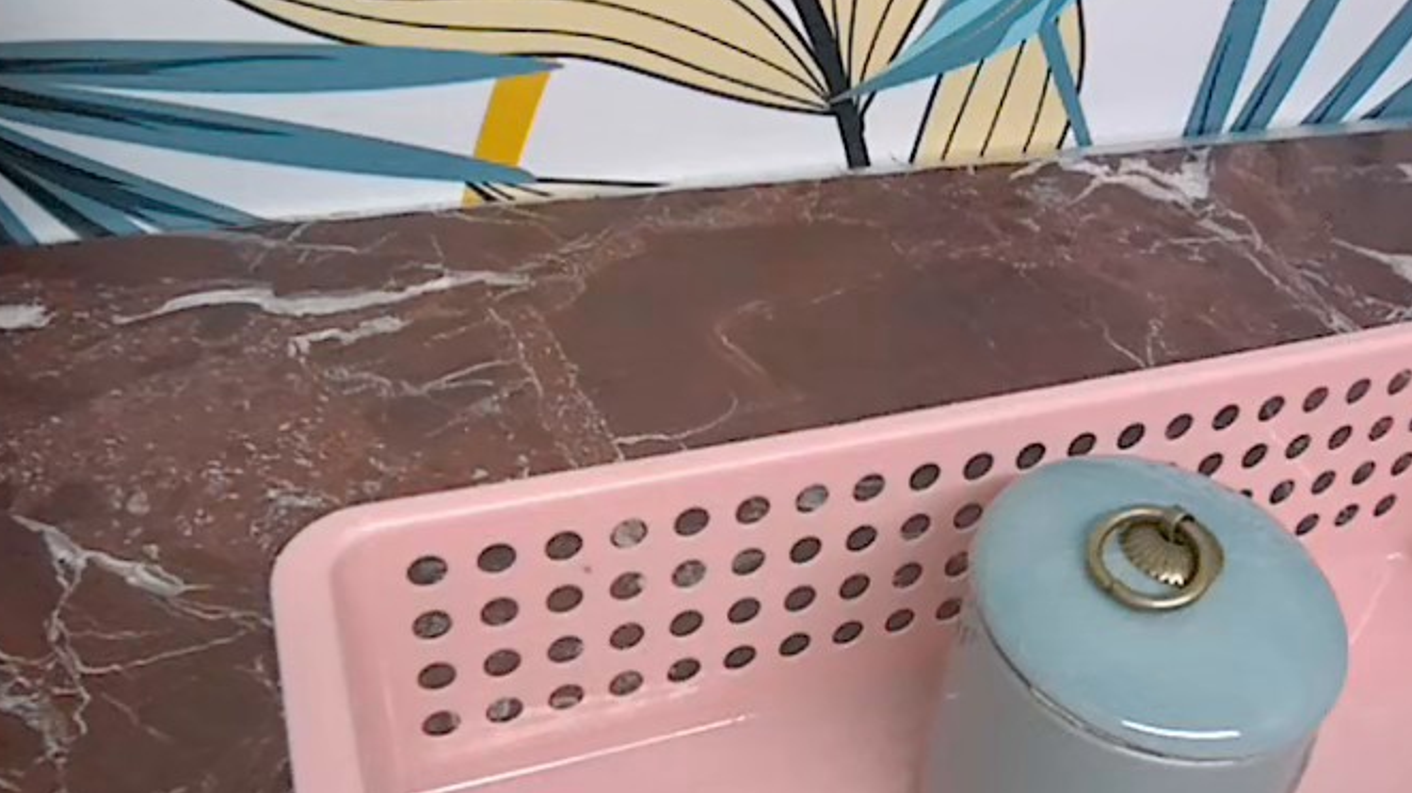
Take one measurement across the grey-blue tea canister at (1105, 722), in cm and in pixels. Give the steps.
Real size ≈ 7.3 cm
Edge pixels: (944, 683), (1301, 769)
Size in pixels = √((1301 - 944)² + (769 - 683)²) = 367 px
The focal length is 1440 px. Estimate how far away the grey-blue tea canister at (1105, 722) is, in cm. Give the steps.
Distance = focal length × real size / size in pixels = 1440 × 7.3 / 367 = 28.6 cm
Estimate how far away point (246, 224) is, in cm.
53.4
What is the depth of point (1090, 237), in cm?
56.8
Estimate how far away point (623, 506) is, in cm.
31.6
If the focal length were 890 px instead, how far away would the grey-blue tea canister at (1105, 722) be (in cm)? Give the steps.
Distance = focal length × real size / size in pixels = 890 × 7.3 / 367 = 17.7 cm
